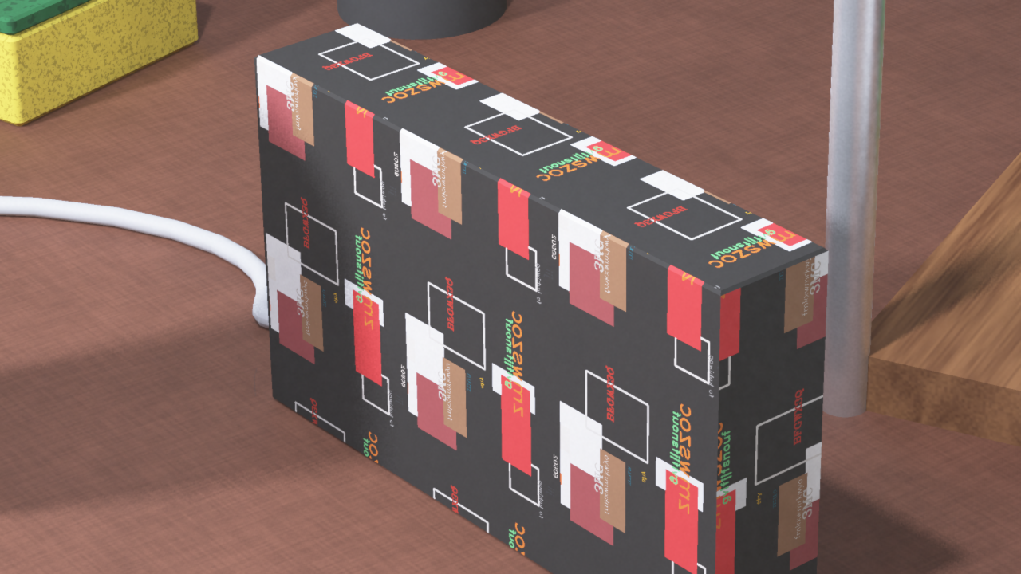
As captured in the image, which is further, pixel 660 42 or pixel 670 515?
pixel 660 42

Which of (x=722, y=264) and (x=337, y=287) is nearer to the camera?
(x=722, y=264)

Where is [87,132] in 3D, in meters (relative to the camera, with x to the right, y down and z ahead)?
(-0.138, -0.050, 1.049)

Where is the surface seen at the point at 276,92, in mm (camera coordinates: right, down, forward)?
(-61, -51, 840)

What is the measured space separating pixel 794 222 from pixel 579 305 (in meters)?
0.232

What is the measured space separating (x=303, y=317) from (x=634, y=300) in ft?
0.475

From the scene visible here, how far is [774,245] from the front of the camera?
741 millimetres

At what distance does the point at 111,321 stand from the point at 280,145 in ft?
0.370

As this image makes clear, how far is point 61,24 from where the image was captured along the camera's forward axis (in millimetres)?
1053

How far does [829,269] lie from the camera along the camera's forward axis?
0.860m

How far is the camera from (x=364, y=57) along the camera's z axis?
84.1 cm

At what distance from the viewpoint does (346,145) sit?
822mm

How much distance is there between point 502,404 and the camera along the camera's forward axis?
0.803m

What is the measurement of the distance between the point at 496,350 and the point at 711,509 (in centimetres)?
7.9

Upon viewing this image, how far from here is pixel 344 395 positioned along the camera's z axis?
33.87 inches

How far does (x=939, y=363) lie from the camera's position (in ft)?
2.852

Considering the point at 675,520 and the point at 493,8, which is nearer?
the point at 675,520

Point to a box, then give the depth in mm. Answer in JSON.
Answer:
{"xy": [537, 320], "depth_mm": 780}
